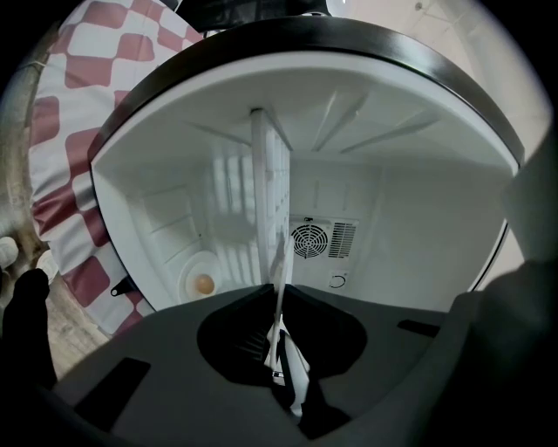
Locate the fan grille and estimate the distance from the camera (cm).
(x=307, y=238), 26.4 centimetres
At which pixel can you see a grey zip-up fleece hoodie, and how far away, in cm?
I can't tell, because I don't see any grey zip-up fleece hoodie.
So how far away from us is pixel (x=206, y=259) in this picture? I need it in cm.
approx. 28.7 centimetres
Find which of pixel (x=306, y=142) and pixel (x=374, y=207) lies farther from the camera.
pixel (x=374, y=207)
